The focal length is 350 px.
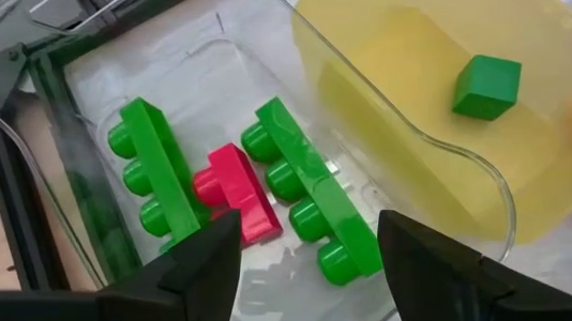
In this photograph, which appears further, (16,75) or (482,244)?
(16,75)

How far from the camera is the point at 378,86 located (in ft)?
0.900

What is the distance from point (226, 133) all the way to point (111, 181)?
0.098 m

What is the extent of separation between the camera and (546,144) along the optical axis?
0.826 ft

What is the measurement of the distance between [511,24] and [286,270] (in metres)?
0.223

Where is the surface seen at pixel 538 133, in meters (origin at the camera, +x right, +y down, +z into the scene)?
(0.180, -0.019, 0.255)

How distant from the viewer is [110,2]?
0.292m

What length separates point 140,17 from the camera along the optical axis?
30.4 cm

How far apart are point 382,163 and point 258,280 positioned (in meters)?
0.123

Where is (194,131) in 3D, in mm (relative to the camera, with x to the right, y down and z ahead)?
(-73, -23, 274)

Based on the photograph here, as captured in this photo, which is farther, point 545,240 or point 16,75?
point 16,75

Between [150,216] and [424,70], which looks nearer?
[150,216]

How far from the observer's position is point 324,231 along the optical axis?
0.218 metres

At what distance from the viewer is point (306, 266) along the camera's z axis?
241mm

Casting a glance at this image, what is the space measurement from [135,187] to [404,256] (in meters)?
0.199

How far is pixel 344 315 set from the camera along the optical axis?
232 mm

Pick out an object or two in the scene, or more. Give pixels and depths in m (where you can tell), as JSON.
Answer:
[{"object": "red brick", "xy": [239, 192], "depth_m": 0.217}, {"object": "clear container", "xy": [19, 47]}, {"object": "yellow tray", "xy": [426, 69], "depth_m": 0.275}]

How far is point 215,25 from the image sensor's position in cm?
30.1
